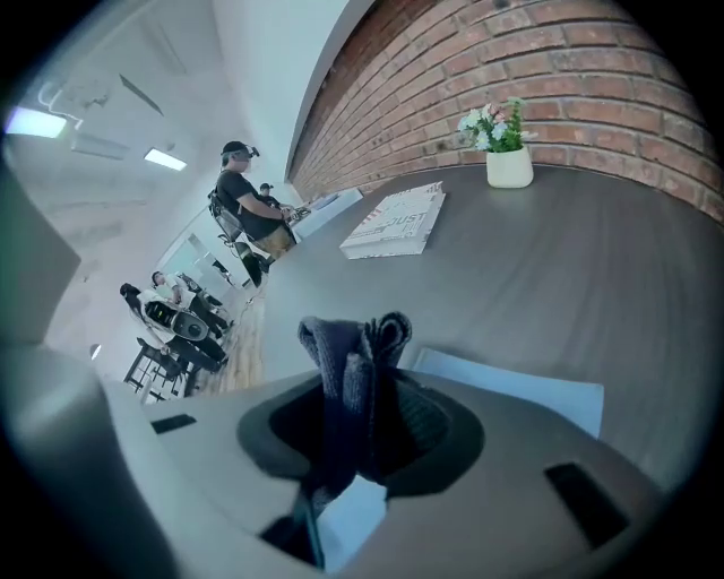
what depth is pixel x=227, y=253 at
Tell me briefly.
Close to 134.4 inches.
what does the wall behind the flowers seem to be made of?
it looks like it's made of reddish brick.
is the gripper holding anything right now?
yes, it seems to be holding a dark, folded piece of fabric.
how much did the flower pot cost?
can't tell from the photo
